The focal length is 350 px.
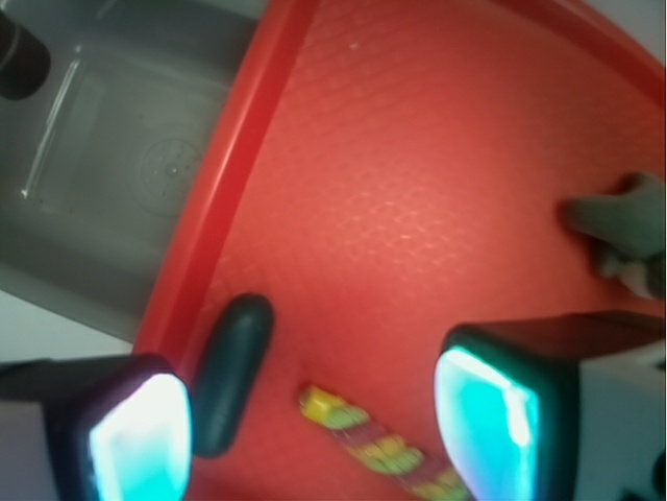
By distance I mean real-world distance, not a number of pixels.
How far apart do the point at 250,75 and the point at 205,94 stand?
38mm

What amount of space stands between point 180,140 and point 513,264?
0.172 m

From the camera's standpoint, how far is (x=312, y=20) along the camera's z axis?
15.9cm

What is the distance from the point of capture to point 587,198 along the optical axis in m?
0.150

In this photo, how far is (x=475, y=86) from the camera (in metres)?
0.161

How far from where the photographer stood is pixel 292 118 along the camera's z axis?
159mm

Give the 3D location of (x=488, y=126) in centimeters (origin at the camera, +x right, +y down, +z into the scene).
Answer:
(8.2, -6.2, 16.1)

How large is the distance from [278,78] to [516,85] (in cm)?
11.6

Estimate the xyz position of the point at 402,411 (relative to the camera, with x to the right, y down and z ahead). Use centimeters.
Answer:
(4.0, 7.3, 15.9)

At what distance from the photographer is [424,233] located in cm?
16.0

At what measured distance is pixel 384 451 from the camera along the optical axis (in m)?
0.144

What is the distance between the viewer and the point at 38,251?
0.536ft

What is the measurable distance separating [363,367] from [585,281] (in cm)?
11.8

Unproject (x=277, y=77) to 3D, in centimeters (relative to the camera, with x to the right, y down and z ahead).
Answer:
(-1.7, -7.9, 15.1)

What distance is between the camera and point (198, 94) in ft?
0.546

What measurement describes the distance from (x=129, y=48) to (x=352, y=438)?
0.704 ft

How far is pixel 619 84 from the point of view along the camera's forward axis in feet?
0.532

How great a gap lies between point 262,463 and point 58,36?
0.244 m
